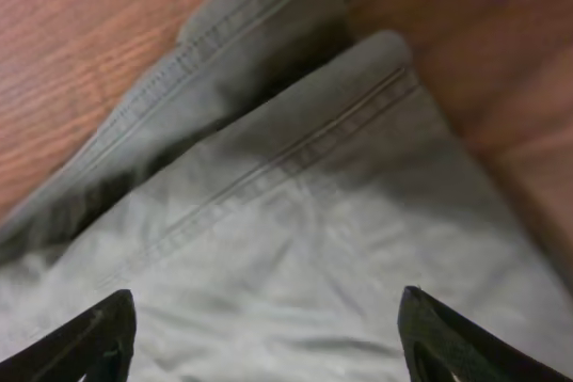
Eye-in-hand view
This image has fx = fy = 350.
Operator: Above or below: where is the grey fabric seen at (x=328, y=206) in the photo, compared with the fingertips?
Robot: Above.
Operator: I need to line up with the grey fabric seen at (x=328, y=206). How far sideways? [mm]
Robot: Right by 28mm.
